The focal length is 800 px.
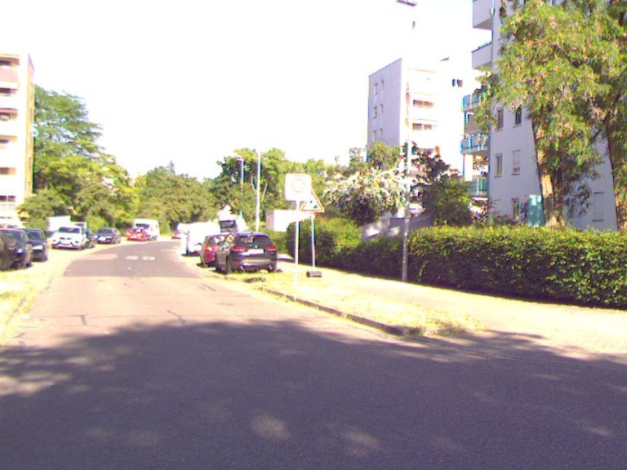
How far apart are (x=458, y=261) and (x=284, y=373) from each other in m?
14.0

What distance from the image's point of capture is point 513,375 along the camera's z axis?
8734 mm

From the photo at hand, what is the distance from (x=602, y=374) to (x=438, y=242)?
14.1m

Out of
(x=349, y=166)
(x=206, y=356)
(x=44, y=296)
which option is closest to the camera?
(x=206, y=356)

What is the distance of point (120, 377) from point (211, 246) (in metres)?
28.3

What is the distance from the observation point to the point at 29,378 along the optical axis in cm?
883

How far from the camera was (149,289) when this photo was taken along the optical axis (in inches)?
812

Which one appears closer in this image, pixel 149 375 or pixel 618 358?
pixel 149 375

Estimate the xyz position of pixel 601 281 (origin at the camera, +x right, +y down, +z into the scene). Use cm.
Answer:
(606, 95, 1625)

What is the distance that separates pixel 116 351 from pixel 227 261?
19911 mm

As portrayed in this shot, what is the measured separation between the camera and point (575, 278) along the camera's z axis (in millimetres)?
16736

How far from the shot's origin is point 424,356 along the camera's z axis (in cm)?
1042

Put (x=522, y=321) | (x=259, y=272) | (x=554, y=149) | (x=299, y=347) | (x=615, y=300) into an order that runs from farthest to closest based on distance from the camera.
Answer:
(x=259, y=272), (x=554, y=149), (x=615, y=300), (x=522, y=321), (x=299, y=347)

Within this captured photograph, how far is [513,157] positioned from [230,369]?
131 ft

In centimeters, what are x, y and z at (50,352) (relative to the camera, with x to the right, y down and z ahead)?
(-324, 143, 1073)

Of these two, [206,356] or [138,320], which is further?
[138,320]

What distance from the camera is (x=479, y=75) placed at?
20323 mm

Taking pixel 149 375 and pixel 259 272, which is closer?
pixel 149 375

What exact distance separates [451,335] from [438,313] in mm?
1770

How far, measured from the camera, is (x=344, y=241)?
32.0 meters

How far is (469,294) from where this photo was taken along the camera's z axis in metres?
18.4

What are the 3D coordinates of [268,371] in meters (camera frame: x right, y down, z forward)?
(-0.47, 1.43, 8.96)

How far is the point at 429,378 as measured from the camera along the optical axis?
878cm
